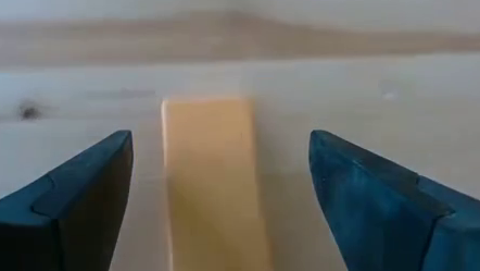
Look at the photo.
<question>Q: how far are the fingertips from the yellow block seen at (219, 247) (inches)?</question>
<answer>Around 1.3 in to the yellow block seen at (219, 247).</answer>
